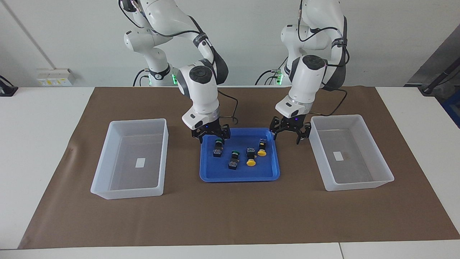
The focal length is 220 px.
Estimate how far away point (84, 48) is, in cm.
169.1
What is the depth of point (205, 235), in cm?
79.6
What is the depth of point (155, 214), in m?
0.834
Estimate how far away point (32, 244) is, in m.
0.766
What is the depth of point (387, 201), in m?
0.885
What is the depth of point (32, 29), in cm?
155.1
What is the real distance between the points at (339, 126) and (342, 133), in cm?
3.5
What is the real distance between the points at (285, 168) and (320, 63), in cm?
47.6
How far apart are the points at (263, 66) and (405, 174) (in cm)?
131.3
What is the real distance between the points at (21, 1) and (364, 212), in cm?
226.1
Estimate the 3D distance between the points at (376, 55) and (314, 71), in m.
1.656
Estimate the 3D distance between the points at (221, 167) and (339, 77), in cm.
56.7
